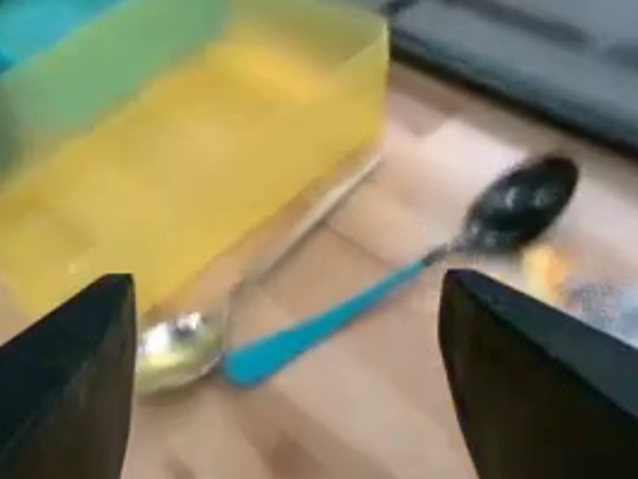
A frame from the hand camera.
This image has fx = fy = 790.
estimated depth of the spot at x=90, y=361 (centimeters)	8.0
the spot at x=167, y=356 vs the spot at x=460, y=76 closest	spot at x=167, y=356
camera depth of the spot at x=196, y=332 (centimeters)	38.1
